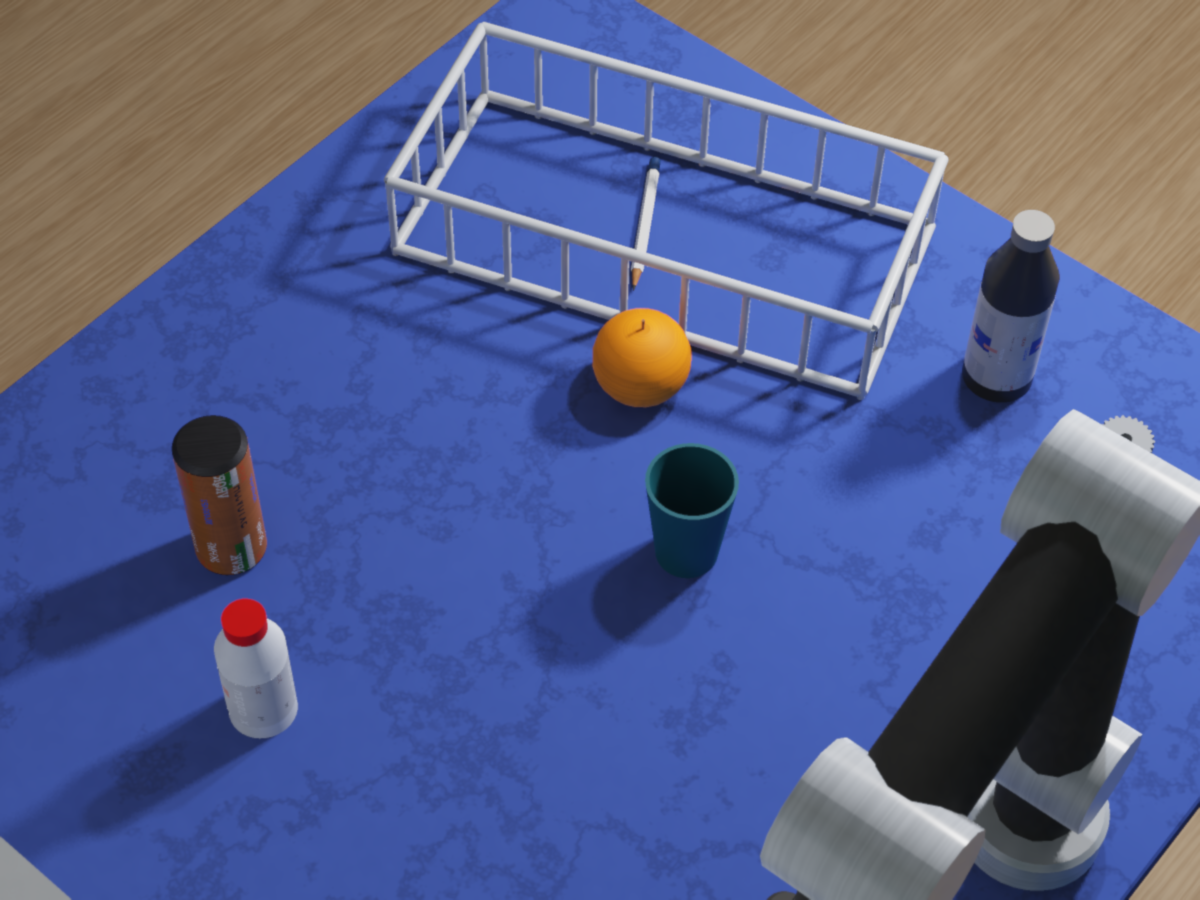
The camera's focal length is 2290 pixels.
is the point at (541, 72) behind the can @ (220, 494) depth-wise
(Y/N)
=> Y
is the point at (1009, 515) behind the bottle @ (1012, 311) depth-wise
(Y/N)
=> N
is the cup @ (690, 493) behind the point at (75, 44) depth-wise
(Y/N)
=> N
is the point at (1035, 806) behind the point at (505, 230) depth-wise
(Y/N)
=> N
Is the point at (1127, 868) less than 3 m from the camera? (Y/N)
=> Y
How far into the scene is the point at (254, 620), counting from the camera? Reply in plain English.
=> About 1.53 m.
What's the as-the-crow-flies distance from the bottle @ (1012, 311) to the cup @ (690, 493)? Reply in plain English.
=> Straight line: 0.28 m.
